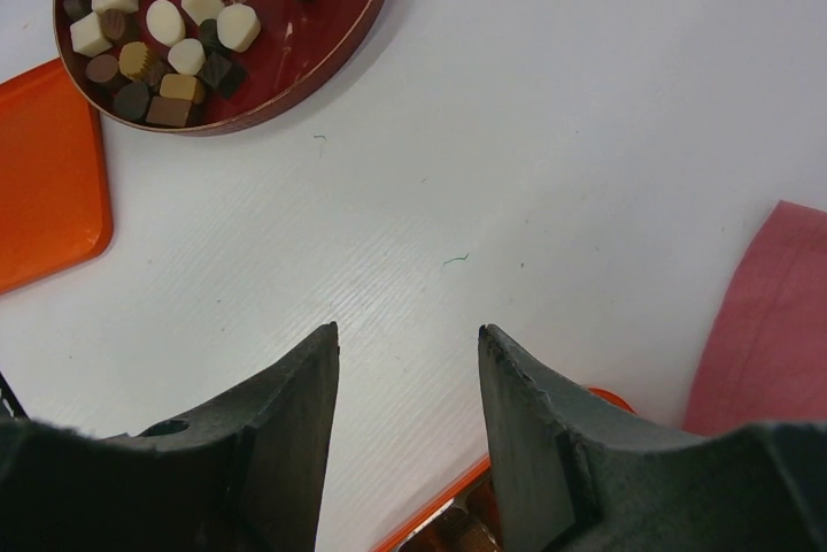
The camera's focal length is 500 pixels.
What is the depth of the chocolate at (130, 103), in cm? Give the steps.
Physical span ≈ 3.2 cm
Opposite edges: (126, 120), (138, 80)
Apparent span = √((138 - 126)² + (120 - 80)²) = 42 px
Distance = focal length · physical span / apparent span = 500 · 3.2 / 42 = 38.1 cm
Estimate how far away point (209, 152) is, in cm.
37.6
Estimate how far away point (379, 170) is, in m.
0.338
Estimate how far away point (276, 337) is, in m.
0.335
